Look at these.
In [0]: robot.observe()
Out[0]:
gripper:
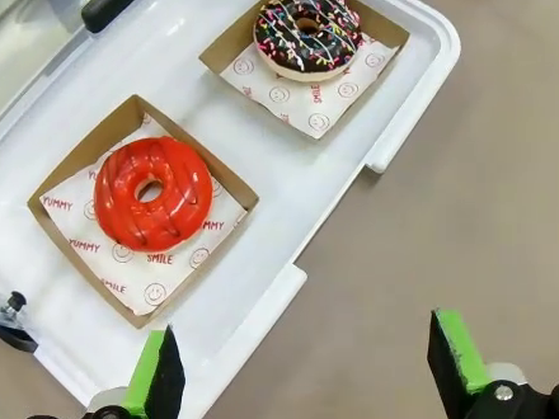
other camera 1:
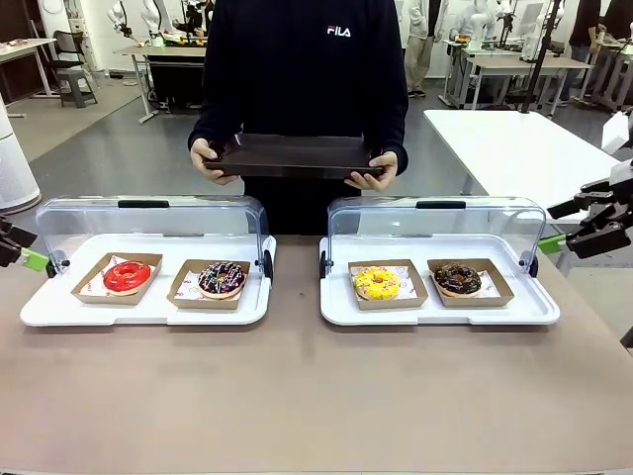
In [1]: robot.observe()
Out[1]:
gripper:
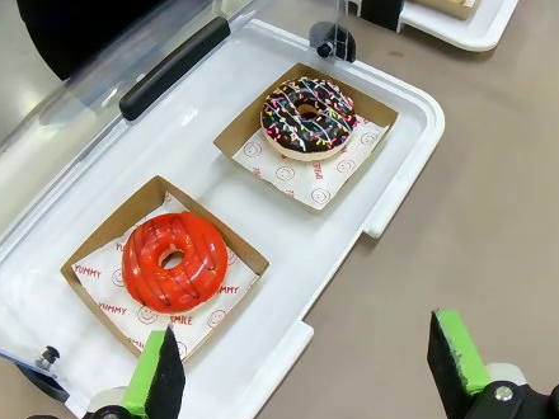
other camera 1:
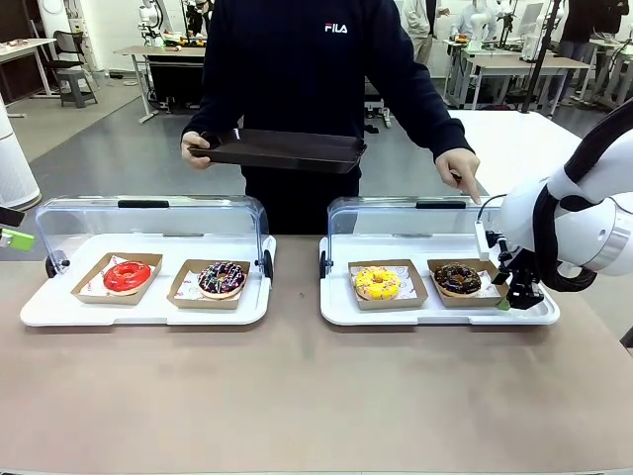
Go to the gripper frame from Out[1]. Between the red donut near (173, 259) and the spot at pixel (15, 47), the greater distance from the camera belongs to the spot at pixel (15, 47).
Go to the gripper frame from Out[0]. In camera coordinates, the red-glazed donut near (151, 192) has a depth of 34.5 cm.
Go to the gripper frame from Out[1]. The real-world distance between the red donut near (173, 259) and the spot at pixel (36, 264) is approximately 15.2 cm.
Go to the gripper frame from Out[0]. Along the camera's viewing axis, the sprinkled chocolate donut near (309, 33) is 38.5 cm out.
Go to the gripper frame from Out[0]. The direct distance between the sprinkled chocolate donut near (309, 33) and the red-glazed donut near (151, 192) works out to 19.3 cm.
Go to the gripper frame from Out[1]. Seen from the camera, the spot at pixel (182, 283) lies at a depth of 36.7 cm.
